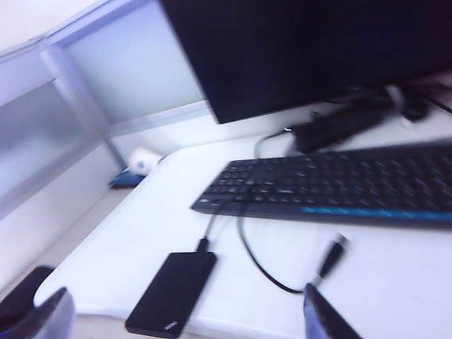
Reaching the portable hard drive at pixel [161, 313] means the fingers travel 0.068 m left, 0.297 m down and 0.191 m forward.
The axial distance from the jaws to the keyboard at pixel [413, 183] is 0.272 m.
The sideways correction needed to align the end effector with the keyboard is 0.222 m right.
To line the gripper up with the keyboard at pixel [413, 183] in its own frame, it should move 0.222 m right and 0.164 m down.
